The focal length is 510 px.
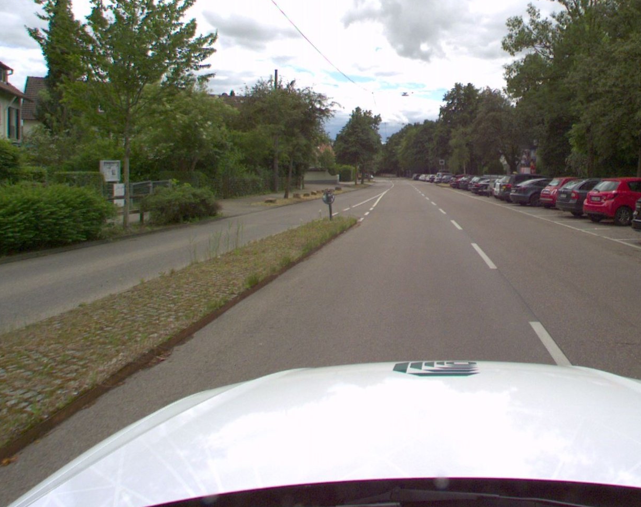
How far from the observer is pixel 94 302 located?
6797 mm

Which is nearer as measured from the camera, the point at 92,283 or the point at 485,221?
the point at 92,283

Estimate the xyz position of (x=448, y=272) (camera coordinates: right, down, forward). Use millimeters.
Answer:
(2015, 315, 7764)

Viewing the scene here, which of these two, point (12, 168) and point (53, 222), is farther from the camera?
point (12, 168)

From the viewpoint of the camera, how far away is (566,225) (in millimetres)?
14537

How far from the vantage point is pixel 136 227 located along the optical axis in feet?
52.2

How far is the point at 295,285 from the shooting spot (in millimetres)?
7464

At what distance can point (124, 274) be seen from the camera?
9.16 metres

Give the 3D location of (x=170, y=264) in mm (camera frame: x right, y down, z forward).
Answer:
(-2513, 128, 9989)

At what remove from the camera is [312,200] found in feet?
105

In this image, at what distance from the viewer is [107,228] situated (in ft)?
44.4

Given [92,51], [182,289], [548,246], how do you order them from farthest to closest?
[92,51]
[548,246]
[182,289]

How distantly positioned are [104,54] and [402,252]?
930 centimetres

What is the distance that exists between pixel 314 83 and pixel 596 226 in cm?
1934

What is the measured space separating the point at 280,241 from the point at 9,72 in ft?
125

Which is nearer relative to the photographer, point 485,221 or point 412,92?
point 485,221

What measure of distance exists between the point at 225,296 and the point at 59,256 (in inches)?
259

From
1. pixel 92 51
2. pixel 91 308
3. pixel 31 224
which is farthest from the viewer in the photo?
pixel 92 51

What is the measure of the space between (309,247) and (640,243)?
754cm

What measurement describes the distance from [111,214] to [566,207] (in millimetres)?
14315

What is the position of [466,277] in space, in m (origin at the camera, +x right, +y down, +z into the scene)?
(2.17, 0.36, 7.37)

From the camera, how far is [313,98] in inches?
1138

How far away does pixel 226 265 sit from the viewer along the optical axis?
872cm
